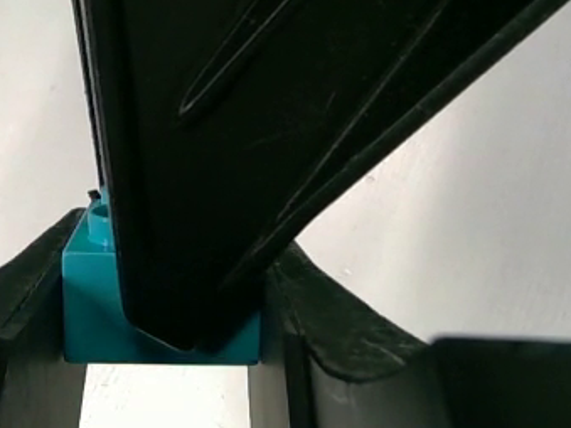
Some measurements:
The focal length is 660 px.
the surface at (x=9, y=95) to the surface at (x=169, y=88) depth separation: 32.2 centimetres
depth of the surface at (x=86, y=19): 7.5 centimetres
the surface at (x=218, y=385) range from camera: 35.3 centimetres
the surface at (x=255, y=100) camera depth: 8.6 centimetres
